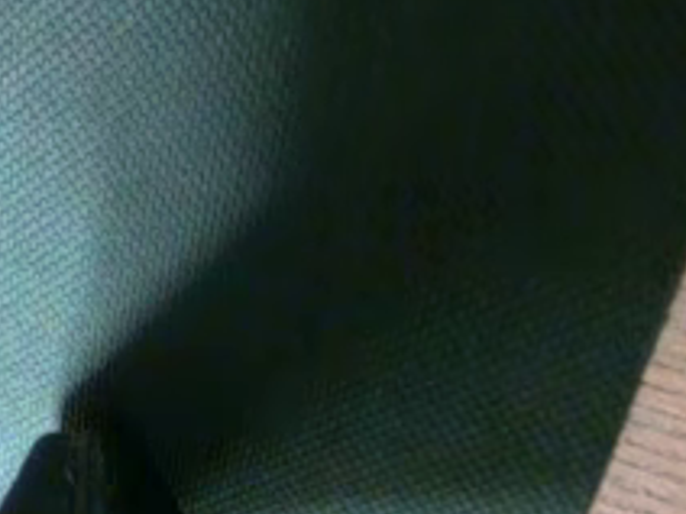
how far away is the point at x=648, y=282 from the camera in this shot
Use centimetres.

10.1 cm

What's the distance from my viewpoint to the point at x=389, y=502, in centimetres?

10.7 cm

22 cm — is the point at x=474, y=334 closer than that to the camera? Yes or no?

yes

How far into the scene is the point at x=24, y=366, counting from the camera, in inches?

4.1 in

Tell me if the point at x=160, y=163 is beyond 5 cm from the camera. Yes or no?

yes

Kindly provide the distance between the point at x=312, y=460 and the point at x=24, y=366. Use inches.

1.2 in

